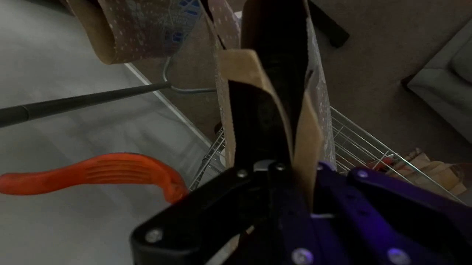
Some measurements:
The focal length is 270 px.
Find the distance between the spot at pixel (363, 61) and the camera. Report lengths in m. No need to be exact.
about 1.6 m
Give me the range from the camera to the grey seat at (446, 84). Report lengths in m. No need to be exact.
about 1.3 m
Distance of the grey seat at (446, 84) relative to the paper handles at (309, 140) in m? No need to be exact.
about 1.5 m
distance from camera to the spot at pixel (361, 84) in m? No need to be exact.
about 1.6 m
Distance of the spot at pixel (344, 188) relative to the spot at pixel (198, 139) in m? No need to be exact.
about 1.5 m
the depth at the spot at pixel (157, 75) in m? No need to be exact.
about 1.6 m
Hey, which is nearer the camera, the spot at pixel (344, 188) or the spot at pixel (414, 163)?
the spot at pixel (344, 188)
